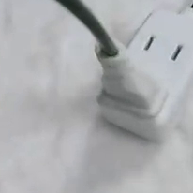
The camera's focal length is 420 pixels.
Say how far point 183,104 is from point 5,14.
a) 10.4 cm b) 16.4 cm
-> a
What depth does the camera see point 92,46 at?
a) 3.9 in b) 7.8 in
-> b
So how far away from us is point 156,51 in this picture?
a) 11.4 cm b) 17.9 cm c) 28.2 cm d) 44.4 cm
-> b
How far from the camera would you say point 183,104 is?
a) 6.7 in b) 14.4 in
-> a
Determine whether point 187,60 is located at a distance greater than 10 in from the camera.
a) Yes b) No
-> b
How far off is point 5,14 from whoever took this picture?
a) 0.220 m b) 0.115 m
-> a
